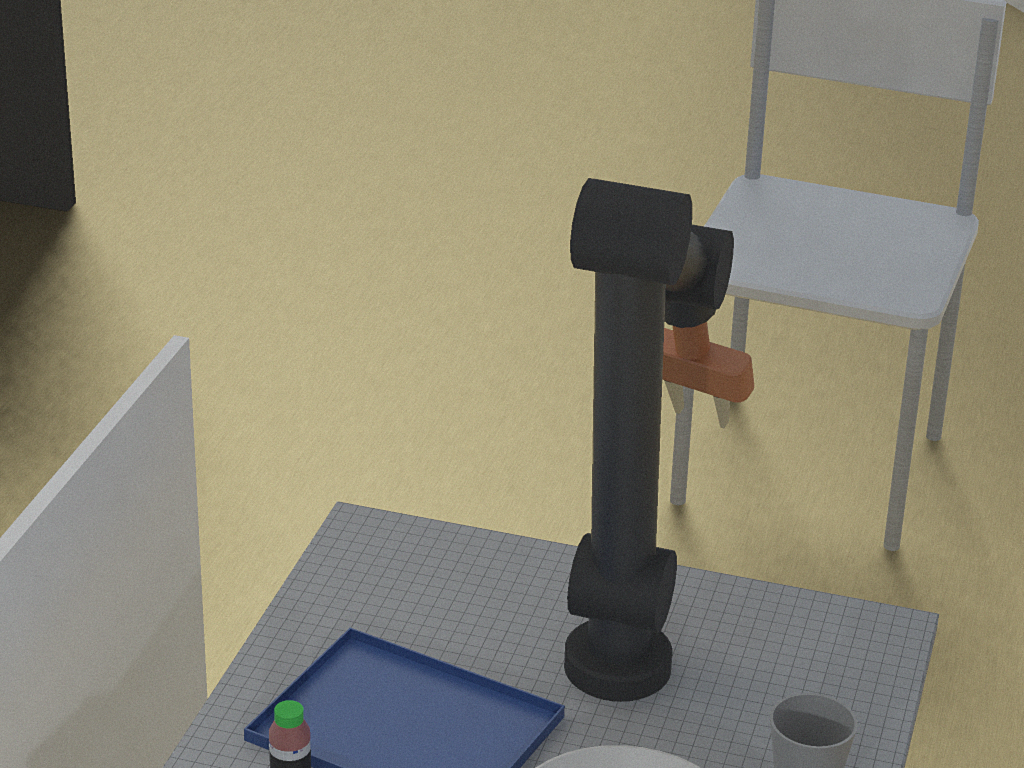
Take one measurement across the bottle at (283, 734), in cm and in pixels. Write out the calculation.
Physical span ≈ 4.1 cm
Opposite edges: (269, 734), (309, 734)
Span in pixels = 309 - 269 = 40 px
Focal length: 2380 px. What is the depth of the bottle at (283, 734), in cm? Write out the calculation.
Distance = focal length × physical span / span in pixels = 2380 × 4.1 / 40 = 243.9 cm
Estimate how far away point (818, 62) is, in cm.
409.7
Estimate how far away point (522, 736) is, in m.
2.576
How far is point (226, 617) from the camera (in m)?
3.843
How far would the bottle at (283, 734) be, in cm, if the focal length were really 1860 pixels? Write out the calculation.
Distance = focal length × physical span / span in pixels = 1860 × 4.1 / 40 = 190.6 cm
